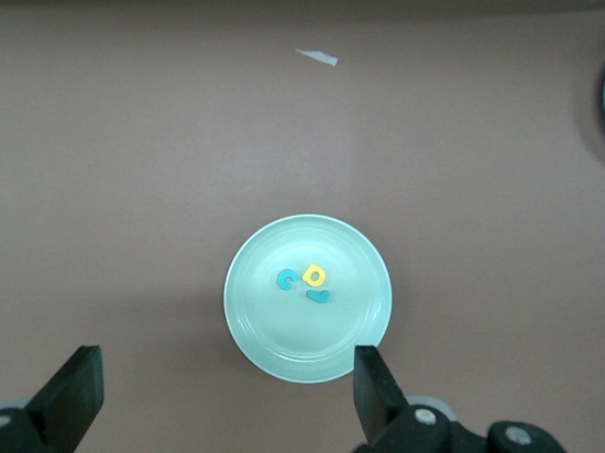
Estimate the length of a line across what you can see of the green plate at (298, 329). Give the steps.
True size ~ 19.8 cm
Opposite edges: (247, 357), (365, 239)
Apparent size = sqrt((365 - 247)**2 + (357 - 239)**2) = 167 px
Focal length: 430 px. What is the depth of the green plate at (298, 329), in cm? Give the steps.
Distance = focal length * true size / apparent size = 430 * 19.8 / 167 = 51.0 cm
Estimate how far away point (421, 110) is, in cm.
54.3
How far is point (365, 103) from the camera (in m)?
0.54
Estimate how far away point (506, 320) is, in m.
0.53
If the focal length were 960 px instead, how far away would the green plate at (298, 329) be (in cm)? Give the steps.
Distance = focal length * true size / apparent size = 960 * 19.8 / 167 = 113.8 cm
